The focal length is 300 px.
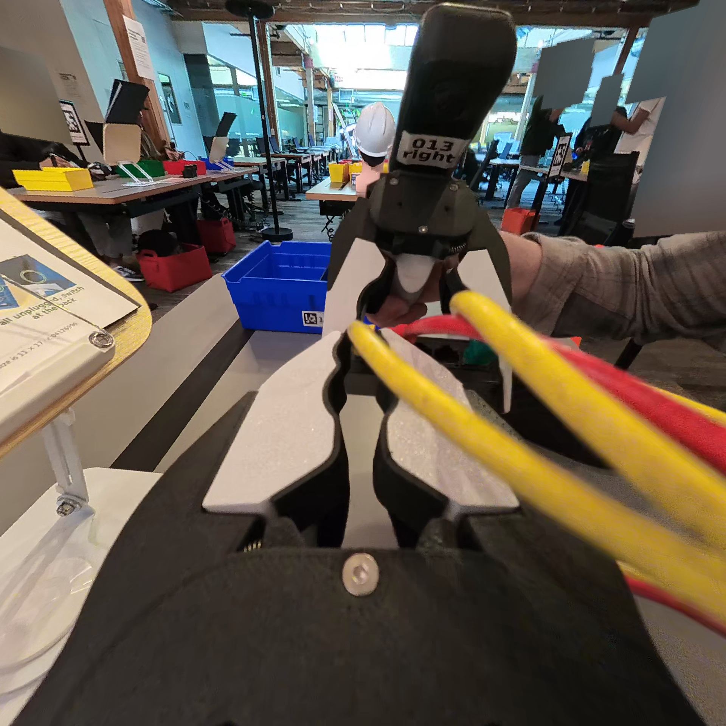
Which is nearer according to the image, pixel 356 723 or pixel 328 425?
pixel 356 723

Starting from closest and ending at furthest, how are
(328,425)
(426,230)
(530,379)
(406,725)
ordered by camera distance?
(406,725)
(530,379)
(328,425)
(426,230)

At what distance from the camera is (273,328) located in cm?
54.3

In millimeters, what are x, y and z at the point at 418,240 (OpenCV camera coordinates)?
(36, -79, 196)

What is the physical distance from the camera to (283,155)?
4837mm

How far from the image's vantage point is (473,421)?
68 millimetres

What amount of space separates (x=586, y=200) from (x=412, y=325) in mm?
2984

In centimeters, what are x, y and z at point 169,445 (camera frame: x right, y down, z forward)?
(-21.7, 9.3, 34.2)

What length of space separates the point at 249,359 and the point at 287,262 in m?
0.281

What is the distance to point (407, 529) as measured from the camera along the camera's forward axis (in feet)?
0.895

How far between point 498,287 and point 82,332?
0.264 meters

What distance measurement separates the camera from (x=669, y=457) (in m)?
0.045

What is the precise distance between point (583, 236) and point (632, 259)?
2556mm

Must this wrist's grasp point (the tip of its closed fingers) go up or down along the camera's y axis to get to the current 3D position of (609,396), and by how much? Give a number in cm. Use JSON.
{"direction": "down", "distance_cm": 1.6}

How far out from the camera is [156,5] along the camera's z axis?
4933 millimetres

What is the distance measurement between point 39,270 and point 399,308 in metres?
0.247

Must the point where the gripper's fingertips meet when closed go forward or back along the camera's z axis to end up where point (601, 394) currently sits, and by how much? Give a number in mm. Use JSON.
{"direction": "back", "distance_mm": 93}

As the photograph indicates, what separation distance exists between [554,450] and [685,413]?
1.148 ft

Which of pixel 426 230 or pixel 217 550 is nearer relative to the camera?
pixel 217 550

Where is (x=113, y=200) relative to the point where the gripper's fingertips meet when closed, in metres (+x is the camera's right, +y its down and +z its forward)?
(-1.377, -0.885, 1.536)

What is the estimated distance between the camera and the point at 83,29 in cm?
419.4

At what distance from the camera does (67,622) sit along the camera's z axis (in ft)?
0.686

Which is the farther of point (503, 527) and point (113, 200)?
point (113, 200)

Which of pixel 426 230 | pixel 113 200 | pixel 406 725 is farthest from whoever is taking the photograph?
pixel 113 200

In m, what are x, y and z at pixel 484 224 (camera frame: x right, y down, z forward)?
(0.080, -0.091, 0.200)

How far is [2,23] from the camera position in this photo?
392.6cm

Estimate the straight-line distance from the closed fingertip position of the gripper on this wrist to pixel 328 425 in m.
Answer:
0.068
